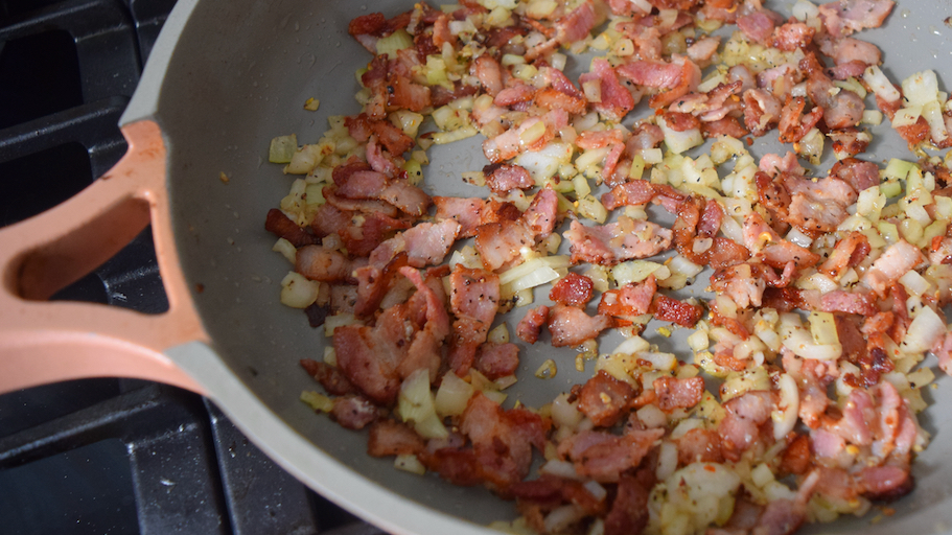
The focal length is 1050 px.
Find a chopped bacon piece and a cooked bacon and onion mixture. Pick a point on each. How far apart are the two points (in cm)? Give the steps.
Chopped bacon piece: at (471, 313), depth ~ 31.5 cm
Cooked bacon and onion mixture: at (640, 240), depth ~ 33.1 cm
Difference across the image ~ 5.5 cm
Depth difference = 33.1 - 31.5 = 1.6 cm
Total distance = sqrt(difference across the image**2 + depth difference**2) = sqrt(5.5**2 + 1.6**2) = 5.7 cm
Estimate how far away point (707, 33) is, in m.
0.386
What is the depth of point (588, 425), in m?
0.296
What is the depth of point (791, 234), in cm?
33.5
